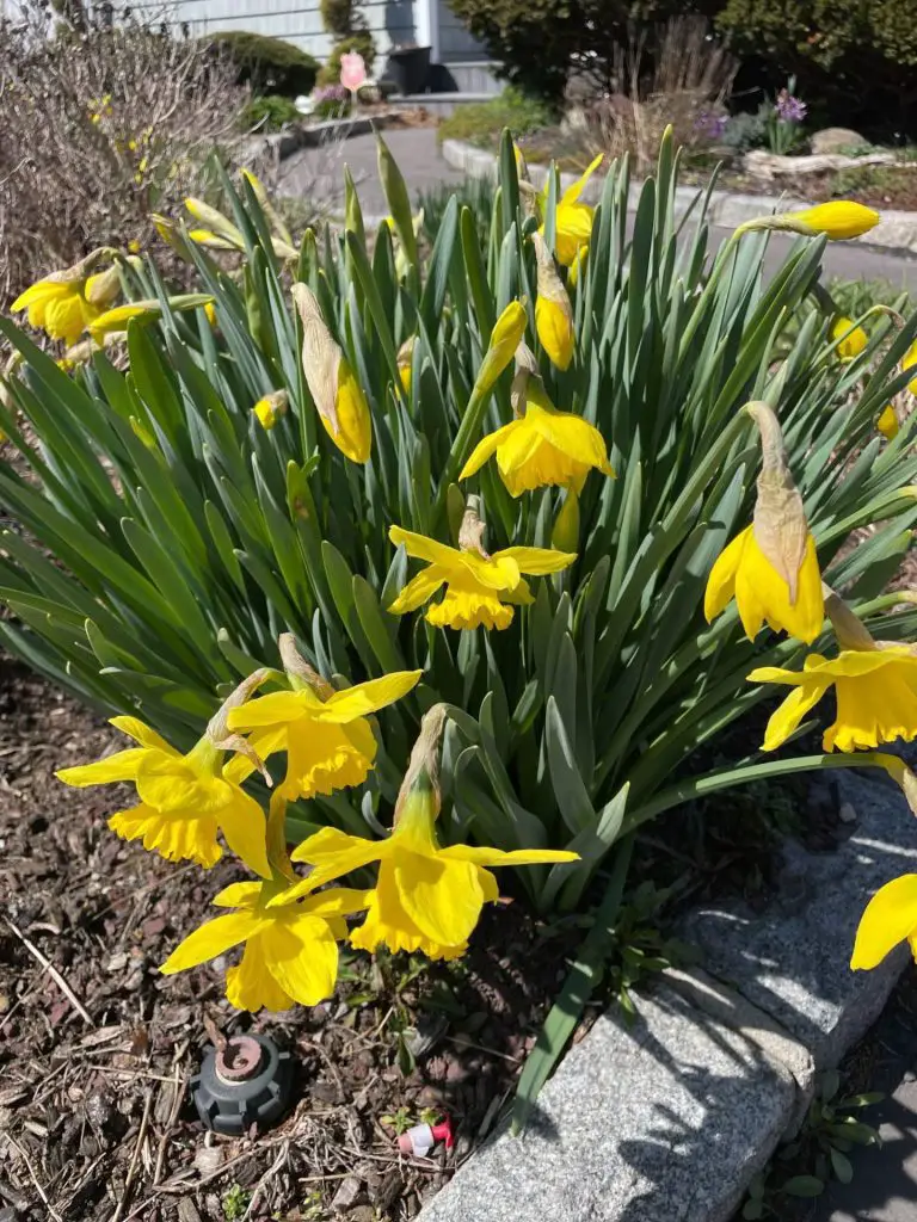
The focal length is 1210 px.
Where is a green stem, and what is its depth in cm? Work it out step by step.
Pixel: (742, 778)
Edge pixels: (626, 815), (873, 752)
Span in the image = sqrt((873 - 626)^2 + (815 - 752)^2) = 255 px
Physical span ≈ 13.1 cm
Depth = focal length * physical span / span in the image = 1210 * 13.1 / 255 = 62.2 cm
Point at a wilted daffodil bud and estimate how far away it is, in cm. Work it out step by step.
Pixel: (770, 553)
Edge pixels: (770, 408), (770, 625)
Span in the image = 625 - 408 = 217 px
Physical span ≈ 8.2 cm
Depth = focal length * physical span / span in the image = 1210 * 8.2 / 217 = 45.7 cm
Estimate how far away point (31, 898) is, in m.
0.79
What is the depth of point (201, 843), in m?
0.48
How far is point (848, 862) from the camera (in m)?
0.79
